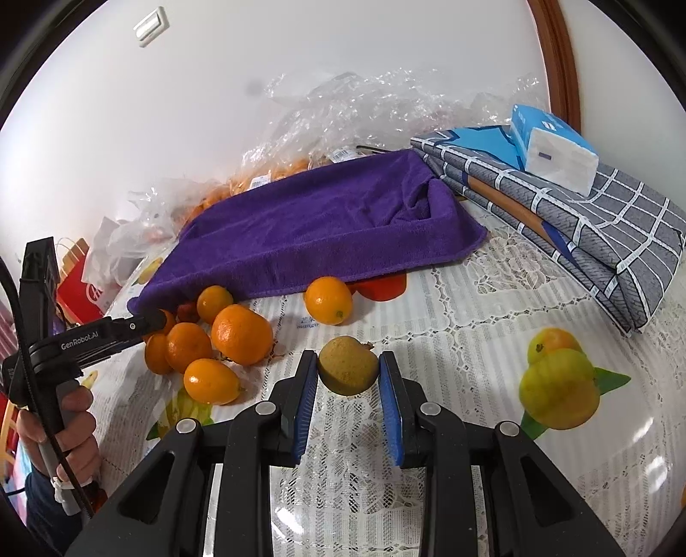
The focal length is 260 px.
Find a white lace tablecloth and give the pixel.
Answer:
[450,342]

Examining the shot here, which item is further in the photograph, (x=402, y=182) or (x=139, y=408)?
(x=402, y=182)

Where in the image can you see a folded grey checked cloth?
(600, 227)

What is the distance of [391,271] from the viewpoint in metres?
0.193

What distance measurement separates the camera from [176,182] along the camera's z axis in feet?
1.273

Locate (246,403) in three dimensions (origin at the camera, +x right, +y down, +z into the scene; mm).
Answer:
(-66, 73, 152)

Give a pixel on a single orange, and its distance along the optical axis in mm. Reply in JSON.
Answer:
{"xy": [328, 300], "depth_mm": 169}

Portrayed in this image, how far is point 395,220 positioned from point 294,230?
11.7 centimetres

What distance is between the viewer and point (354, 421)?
0.419ft

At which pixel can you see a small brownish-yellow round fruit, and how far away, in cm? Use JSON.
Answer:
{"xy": [348, 365], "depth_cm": 10.5}

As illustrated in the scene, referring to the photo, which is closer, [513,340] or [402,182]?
[513,340]

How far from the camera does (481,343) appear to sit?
0.138 metres

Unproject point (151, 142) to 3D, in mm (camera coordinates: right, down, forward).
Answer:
(-485, -367, 439)

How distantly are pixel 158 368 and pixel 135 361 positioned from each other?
0.272 ft

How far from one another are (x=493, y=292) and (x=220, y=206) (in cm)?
40.2

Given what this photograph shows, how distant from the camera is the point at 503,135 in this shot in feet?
0.952

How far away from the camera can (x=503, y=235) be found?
19.8 centimetres

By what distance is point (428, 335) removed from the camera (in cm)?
15.5

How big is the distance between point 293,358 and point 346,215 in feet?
0.564

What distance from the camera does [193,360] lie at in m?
0.168

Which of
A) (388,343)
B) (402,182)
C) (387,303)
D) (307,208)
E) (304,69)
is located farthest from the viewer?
(304,69)
